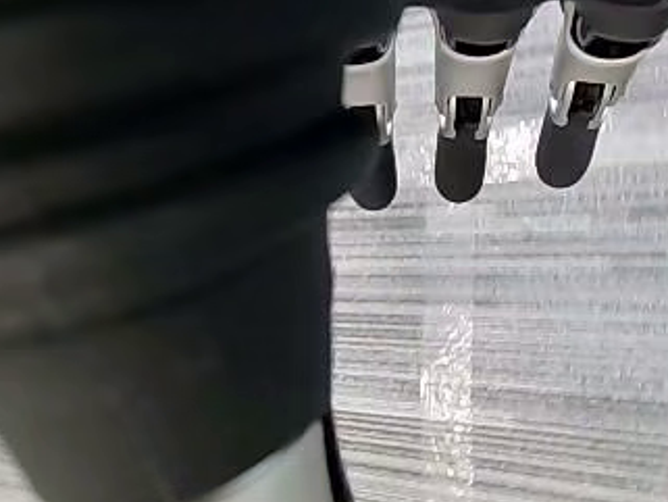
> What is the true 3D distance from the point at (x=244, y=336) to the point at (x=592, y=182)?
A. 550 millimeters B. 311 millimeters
A. 550 millimeters
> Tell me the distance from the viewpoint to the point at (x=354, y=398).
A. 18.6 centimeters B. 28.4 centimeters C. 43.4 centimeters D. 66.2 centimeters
D. 66.2 centimeters
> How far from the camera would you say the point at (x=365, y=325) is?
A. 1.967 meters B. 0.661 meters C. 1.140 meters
B. 0.661 meters
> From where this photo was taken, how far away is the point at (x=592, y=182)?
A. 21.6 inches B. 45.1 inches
A. 21.6 inches
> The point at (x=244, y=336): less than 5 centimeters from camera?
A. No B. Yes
A. No
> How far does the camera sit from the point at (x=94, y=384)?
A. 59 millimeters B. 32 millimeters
A. 59 millimeters
